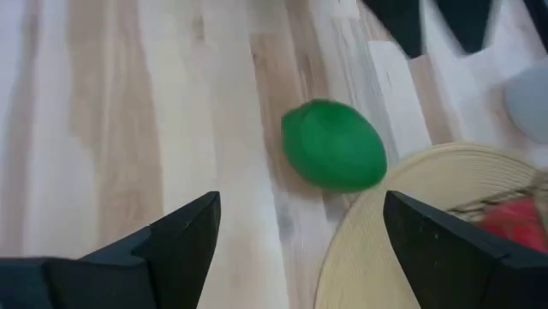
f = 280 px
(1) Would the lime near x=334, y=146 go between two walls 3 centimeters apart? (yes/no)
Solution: no
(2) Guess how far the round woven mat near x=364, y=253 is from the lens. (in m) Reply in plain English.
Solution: The distance between the lens and the round woven mat near x=364, y=253 is 0.239 meters.
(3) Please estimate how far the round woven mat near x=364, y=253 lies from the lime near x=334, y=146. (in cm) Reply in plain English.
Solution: A string stretched from the round woven mat near x=364, y=253 to the lime near x=334, y=146 would measure 10.3 centimeters.
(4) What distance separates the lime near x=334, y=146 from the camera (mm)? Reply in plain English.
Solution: The camera is separated from the lime near x=334, y=146 by 203 millimeters.
